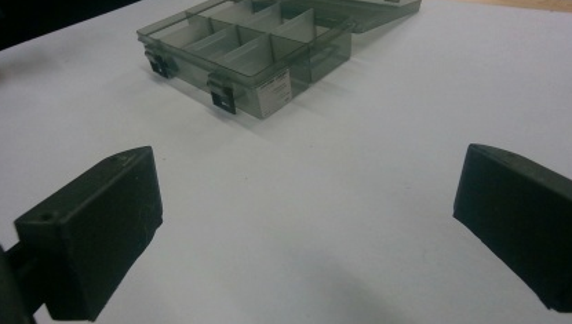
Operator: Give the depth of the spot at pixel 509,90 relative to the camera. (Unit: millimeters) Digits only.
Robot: 226
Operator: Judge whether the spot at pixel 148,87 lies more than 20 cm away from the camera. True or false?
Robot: True.
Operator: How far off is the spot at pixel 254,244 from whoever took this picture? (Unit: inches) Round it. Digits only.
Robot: 6
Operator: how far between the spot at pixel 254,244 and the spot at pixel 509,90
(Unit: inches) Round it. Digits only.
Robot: 9
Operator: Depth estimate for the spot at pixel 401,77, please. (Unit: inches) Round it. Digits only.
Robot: 10
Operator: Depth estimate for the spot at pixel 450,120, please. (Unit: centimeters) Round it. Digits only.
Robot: 21
